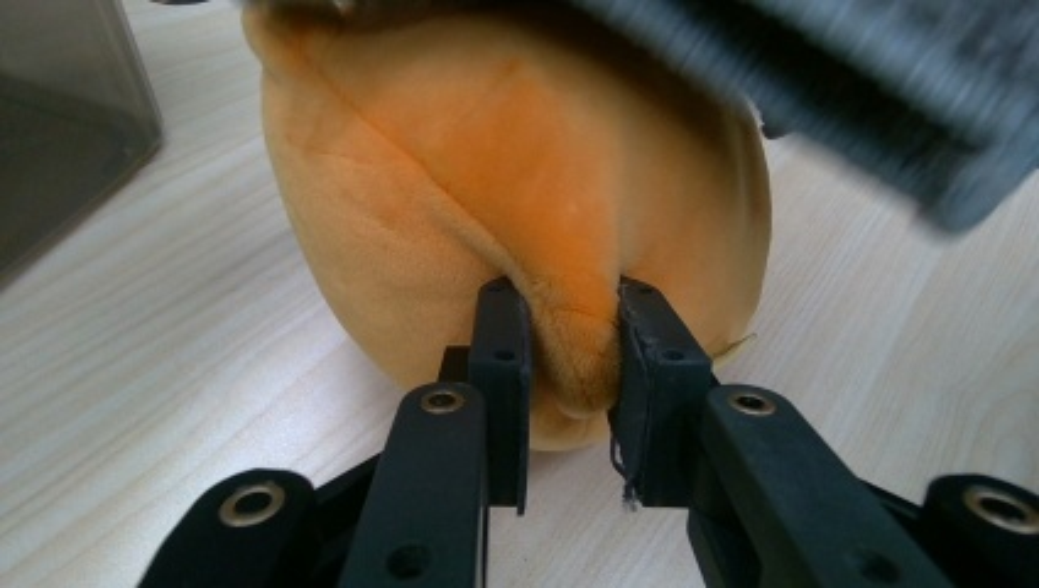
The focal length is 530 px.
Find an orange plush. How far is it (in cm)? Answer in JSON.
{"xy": [491, 148], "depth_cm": 8.8}
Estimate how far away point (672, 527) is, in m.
0.16
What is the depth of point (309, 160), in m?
0.09
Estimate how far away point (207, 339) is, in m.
0.18
